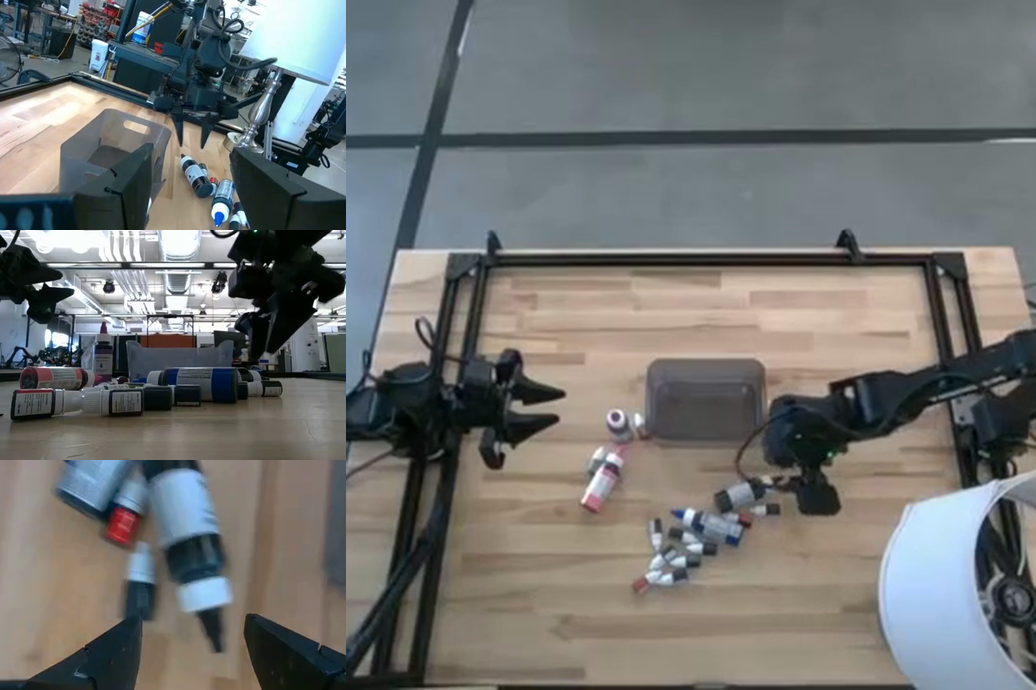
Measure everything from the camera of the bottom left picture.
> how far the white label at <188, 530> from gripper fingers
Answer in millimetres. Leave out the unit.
55
